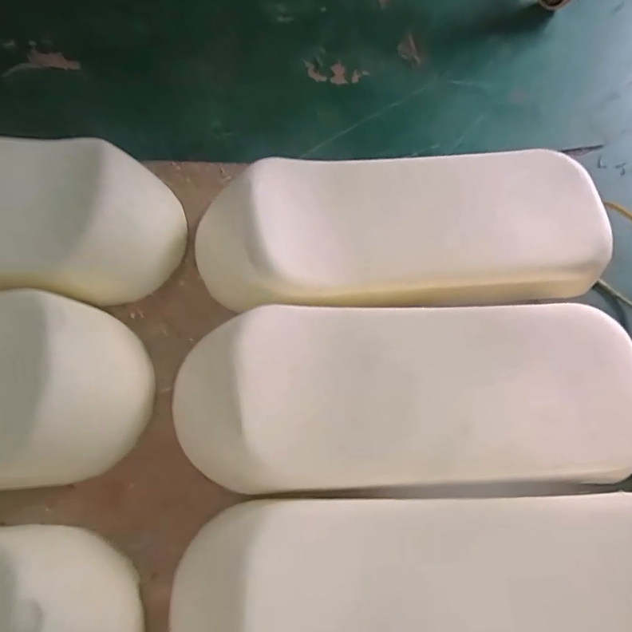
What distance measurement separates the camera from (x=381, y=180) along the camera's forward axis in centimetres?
49.9

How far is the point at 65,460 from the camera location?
0.388m

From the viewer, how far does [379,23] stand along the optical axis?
1002 mm

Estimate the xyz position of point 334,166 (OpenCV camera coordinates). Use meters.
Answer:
(0.020, -0.156, 0.493)

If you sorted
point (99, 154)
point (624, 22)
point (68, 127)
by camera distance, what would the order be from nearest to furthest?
1. point (99, 154)
2. point (68, 127)
3. point (624, 22)

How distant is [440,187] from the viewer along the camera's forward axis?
504 mm

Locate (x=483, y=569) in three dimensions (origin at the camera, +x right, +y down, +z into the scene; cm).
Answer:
(13.1, 19.8, 36.9)

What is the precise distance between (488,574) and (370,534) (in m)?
0.097

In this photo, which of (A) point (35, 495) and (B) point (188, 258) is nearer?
(A) point (35, 495)

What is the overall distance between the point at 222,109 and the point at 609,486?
0.836 metres

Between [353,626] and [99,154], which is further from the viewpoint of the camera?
[99,154]

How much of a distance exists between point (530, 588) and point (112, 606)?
0.315 m

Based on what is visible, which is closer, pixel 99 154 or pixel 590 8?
pixel 99 154

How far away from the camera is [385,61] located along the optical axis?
0.975 meters

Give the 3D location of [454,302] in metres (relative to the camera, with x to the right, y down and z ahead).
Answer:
(0.137, -0.013, 0.468)

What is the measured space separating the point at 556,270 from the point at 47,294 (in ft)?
1.541

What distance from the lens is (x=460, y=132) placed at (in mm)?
894

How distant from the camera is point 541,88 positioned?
92.8 cm

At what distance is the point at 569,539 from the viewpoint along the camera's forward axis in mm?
367

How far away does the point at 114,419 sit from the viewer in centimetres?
40.5

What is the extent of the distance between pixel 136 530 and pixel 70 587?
0.063 m

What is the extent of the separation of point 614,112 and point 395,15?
1.591ft

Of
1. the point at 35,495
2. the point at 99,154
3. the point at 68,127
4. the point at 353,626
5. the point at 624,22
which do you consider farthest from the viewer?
the point at 624,22
